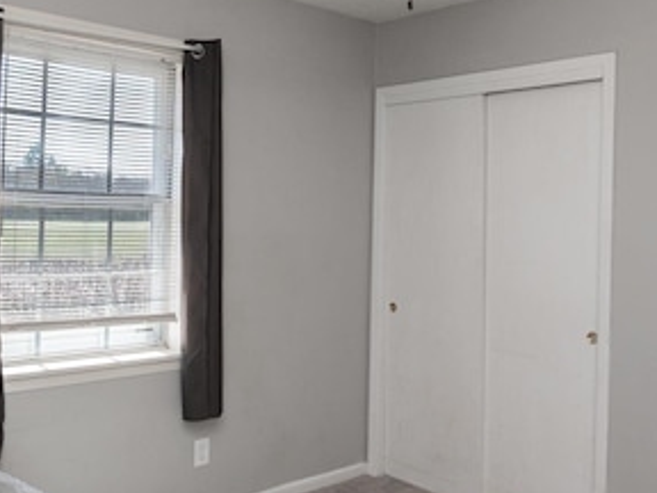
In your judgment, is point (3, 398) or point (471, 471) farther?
point (471, 471)

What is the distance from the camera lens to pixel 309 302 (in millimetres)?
3892

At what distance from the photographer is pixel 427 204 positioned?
3977mm

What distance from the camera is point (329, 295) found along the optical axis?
3994 millimetres

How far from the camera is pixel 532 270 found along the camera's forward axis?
3555 millimetres

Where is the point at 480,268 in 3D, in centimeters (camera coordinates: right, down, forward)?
(76, 10, 376)

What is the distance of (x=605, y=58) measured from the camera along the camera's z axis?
3179mm

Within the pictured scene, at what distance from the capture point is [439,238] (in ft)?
12.9

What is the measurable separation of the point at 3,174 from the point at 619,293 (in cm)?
255

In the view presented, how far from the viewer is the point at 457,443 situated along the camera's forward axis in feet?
12.7

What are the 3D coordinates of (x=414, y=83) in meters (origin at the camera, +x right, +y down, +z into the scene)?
(0.46, -0.89, 3.98)

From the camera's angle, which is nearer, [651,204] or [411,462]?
[651,204]

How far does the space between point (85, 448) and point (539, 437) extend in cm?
205

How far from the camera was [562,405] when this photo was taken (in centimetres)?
347

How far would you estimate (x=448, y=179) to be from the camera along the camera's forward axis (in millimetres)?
3872

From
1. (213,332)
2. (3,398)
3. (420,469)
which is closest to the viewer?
(3,398)

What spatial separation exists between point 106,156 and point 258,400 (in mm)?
1416

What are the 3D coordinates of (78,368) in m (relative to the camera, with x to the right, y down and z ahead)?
(-1.03, 0.50, 3.04)

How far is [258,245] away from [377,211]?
0.83m

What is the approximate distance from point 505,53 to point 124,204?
76.3 inches

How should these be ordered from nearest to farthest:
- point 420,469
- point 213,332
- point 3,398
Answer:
point 3,398 < point 213,332 < point 420,469

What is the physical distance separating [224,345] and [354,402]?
3.26 ft

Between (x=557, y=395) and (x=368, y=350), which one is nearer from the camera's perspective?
(x=557, y=395)
